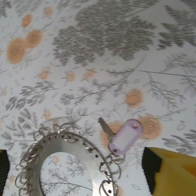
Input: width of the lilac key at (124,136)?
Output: ~2.4 centimeters
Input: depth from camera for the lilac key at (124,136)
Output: ~21.2 centimeters
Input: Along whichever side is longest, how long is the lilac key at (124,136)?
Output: ~4.9 centimeters
